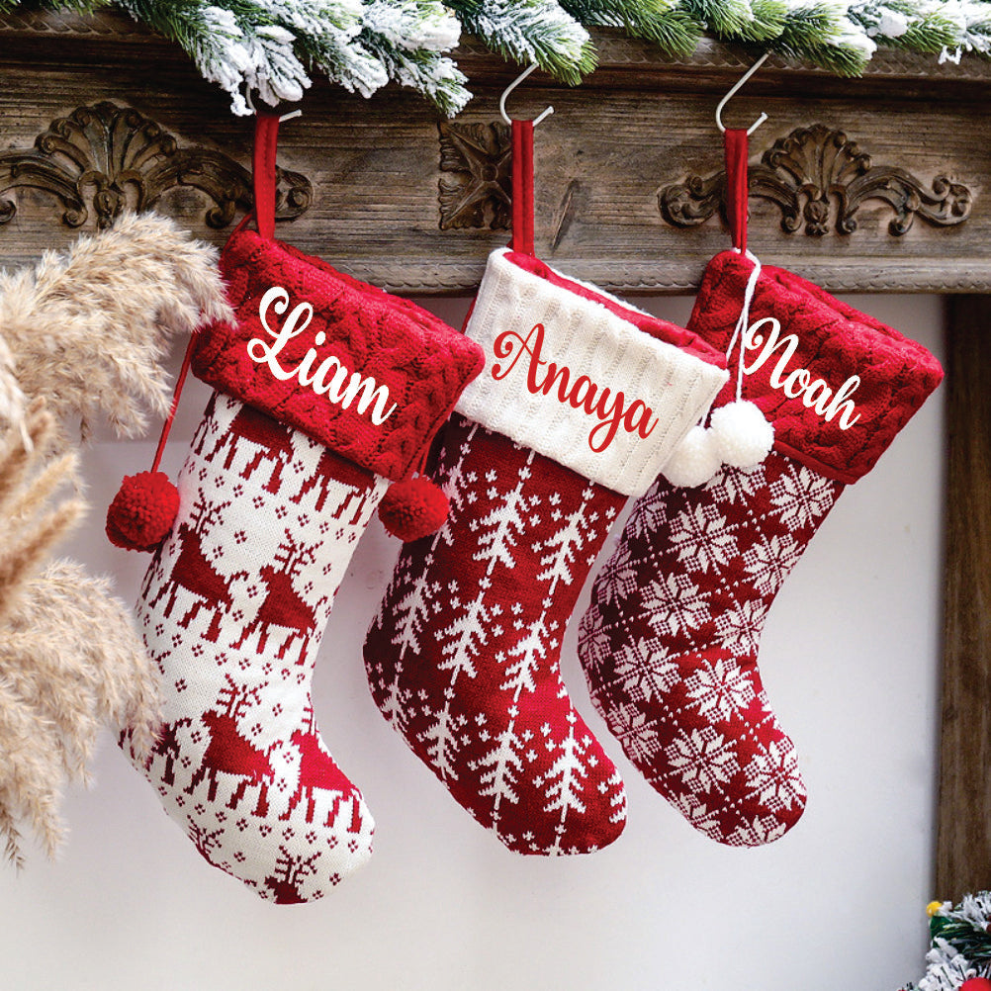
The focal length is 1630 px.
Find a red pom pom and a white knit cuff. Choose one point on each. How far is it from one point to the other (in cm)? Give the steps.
Red pom pom: at (142, 511), depth ≈ 105.5 cm
White knit cuff: at (580, 380), depth ≈ 111.3 cm
Difference in the image plane ≈ 30.0 cm
Depth difference = 111.3 - 105.5 = 5.8 cm
Straight-line distance = √(difference in the image plane² + depth difference²) = √(30.0² + 5.8²) = 30.6 cm
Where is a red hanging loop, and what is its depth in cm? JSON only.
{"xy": [522, 186], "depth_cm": 112.2}
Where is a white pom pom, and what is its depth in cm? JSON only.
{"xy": [741, 434], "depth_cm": 114.2}
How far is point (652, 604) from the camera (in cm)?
120.7
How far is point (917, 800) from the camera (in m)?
1.477
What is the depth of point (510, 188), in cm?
113.8
